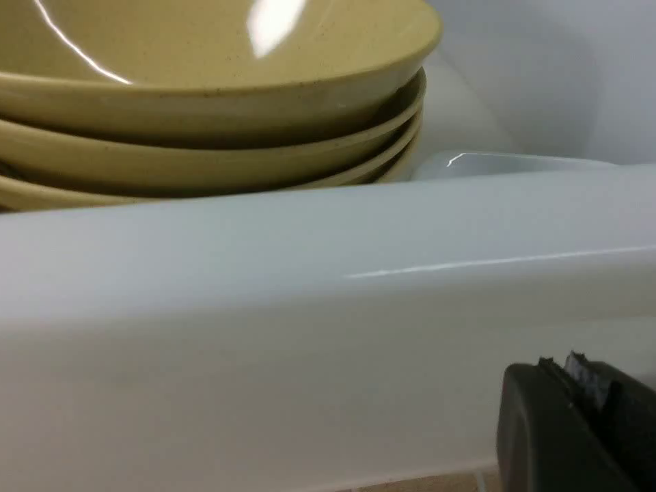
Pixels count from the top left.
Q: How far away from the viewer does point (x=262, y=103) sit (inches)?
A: ~7.2 in
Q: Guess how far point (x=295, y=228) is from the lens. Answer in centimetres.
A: ~11.3 cm
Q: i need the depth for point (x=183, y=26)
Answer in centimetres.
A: ~33.7 cm
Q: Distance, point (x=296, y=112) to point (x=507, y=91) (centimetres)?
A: ~31.4 cm
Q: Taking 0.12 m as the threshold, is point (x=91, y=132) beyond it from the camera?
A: yes
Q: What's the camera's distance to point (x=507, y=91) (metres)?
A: ~0.460 m
